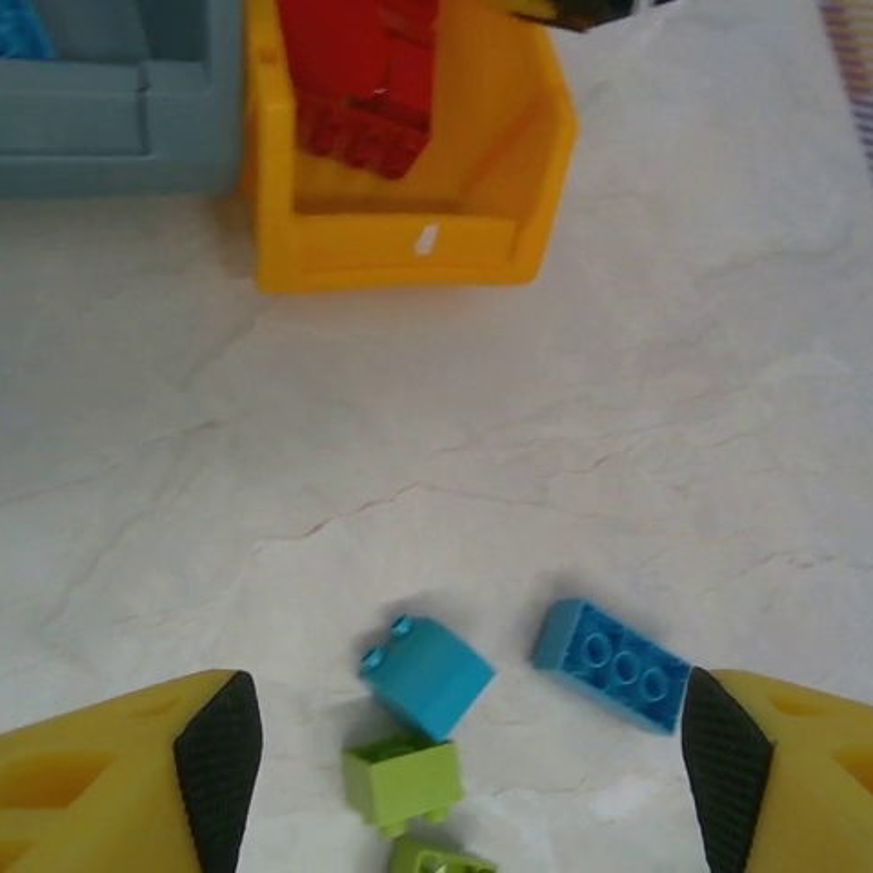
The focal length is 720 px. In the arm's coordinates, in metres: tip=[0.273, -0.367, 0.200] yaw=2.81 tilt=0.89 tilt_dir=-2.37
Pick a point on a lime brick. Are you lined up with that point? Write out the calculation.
Lime brick: pixel (402, 784)
Spot straight below the gripper: (212, 687)
Offset right in the picture ≈ 0.057 m
Offset up in the picture ≈ -0.030 m
Picture right, in the arm's axes = (cos(yaw), sin(yaw)) = (cos(2.81), sin(2.81)) = (-0.946, 0.326)
Picture up, in the arm's axes = (-sin(yaw), cos(yaw)) = (-0.326, -0.946)
Move = offset right · picture right + offset up · picture up = 0.057 · (-0.946, 0.326) + (-0.030) · (-0.326, -0.946) = (-0.044, 0.047) m
New position = tip + move = (0.273, -0.367) + (-0.044, 0.047) = (0.229, -0.320) m
Length of the move = √((-0.044)² + 0.047²) = 0.064 m
Lined up (within 0.02 m)? 0.064 ≥ 0.02, so no
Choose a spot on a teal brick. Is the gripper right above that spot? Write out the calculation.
Teal brick: pixel (428, 670)
Spot straight below the gripper: (212, 687)
Offset right in the picture ≈ 0.067 m
Offset up in the picture ≈ 0.005 m
Picture right, in the arm's axes = (cos(yaw), sin(yaw)) = (cos(2.81), sin(2.81)) = (-0.946, 0.326)
Picture up, in the arm's axes = (-sin(yaw), cos(yaw)) = (-0.326, -0.946)
Move = offset right · picture right + offset up · picture up = 0.067 · (-0.946, 0.326) + 0.005 · (-0.326, -0.946) = (-0.065, 0.017) m
New position = tip + move = (0.273, -0.367) + (-0.065, 0.017) = (0.208, -0.350) m
Length of the move = √((-0.065)² + 0.017²) = 0.067 m
Lined up (within 0.02 m)? 0.067 ≥ 0.02, so no
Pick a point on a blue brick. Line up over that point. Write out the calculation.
Blue brick: pixel (610, 662)
Spot straight below the gripper: (212, 687)
Offset right in the picture ≈ 0.149 m
Offset up in the picture ≈ 0.008 m
Picture right, in the arm's axes = (cos(yaw), sin(yaw)) = (cos(2.81), sin(2.81)) = (-0.946, 0.326)
Picture up, in the arm's axes = (-sin(yaw), cos(yaw)) = (-0.326, -0.946)
Move = offset right · picture right + offset up · picture up = 0.149 · (-0.946, 0.326) + 0.008 · (-0.326, -0.946) = (-0.144, 0.041) m
New position = tip + move = (0.273, -0.367) + (-0.144, 0.041) = (0.129, -0.326) m
Length of the move = √((-0.144)² + 0.041²) = 0.150 m
Lined up already (within 0.02 m)? 0.150 ≥ 0.02, so no
